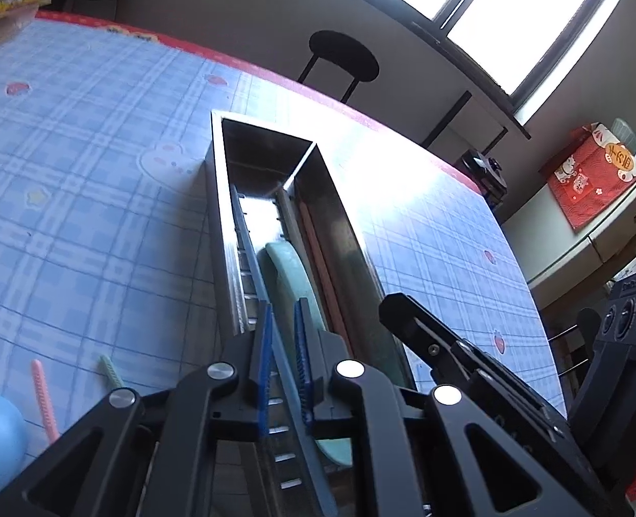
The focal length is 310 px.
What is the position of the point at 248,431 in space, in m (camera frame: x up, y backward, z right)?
(-0.042, -0.067, -0.015)

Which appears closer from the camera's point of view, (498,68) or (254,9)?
(254,9)

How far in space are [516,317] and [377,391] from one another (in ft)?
1.334

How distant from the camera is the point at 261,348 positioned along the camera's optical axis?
9.2 cm

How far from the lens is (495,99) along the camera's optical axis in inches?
46.91

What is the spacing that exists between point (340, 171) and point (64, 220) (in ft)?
0.865

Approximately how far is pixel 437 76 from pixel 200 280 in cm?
133.0

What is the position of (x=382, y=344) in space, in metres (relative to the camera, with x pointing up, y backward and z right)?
(-0.050, -0.177, 0.038)

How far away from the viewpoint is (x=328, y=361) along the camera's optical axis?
9.2 centimetres

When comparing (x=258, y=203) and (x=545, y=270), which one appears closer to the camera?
(x=258, y=203)

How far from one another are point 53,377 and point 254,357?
104 millimetres

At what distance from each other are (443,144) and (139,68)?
56.37 inches

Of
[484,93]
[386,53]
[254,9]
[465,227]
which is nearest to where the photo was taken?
[465,227]

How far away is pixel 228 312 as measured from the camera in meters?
0.147

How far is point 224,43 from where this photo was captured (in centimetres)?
88.2

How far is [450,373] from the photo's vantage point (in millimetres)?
118

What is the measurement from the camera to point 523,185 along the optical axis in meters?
1.642

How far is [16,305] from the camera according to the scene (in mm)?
100

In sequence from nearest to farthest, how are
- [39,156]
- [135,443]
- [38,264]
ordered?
1. [135,443]
2. [38,264]
3. [39,156]

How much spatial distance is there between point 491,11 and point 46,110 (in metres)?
1.630

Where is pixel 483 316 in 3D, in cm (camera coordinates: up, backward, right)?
(-6.9, -32.5, 19.3)

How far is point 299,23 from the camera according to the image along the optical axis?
86.9cm

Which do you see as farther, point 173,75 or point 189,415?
point 173,75
